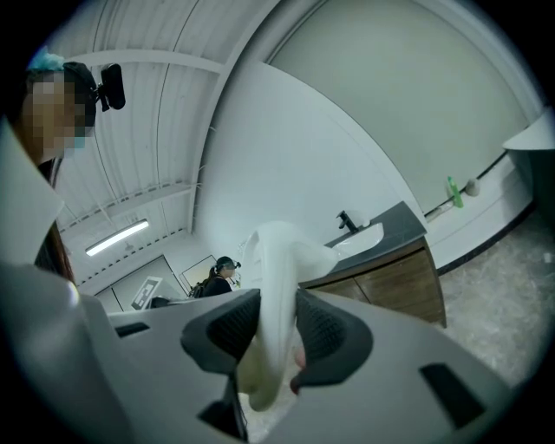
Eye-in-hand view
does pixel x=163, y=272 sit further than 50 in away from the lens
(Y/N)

Y

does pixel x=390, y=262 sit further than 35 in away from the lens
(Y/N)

N

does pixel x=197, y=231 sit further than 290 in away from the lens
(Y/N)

N

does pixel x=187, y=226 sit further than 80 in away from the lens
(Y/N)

Y

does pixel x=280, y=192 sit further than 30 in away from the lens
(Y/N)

Y

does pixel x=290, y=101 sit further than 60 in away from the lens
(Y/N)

N

